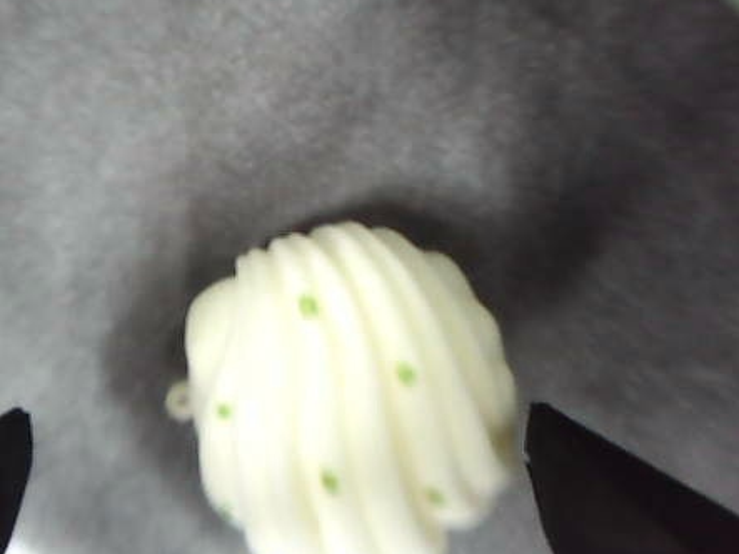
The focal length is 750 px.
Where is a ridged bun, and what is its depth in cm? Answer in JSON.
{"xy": [349, 396], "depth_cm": 10.5}
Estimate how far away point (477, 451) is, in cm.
10.6
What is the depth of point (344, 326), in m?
0.11
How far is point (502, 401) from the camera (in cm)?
11.0
